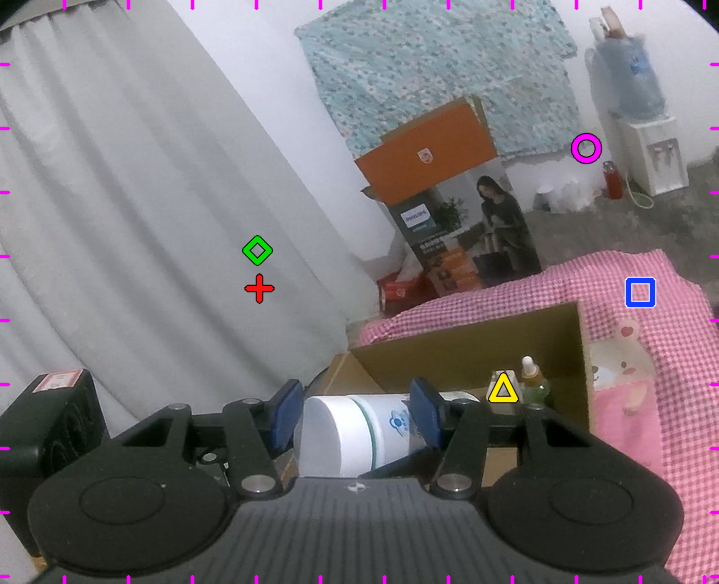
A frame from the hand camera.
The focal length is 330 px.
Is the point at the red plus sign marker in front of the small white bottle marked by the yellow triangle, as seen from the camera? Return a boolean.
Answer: false
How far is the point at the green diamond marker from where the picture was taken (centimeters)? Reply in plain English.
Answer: Its depth is about 134.1cm.
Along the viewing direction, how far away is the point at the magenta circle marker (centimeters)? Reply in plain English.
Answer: About 120.5cm.
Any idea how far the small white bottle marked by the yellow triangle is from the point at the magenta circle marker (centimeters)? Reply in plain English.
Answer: About 153.2cm, straight-line.
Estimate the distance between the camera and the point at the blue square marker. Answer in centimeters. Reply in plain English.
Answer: Somewhere near 33.0cm.
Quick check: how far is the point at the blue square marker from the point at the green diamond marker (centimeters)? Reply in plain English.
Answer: Estimated: 129.5cm.
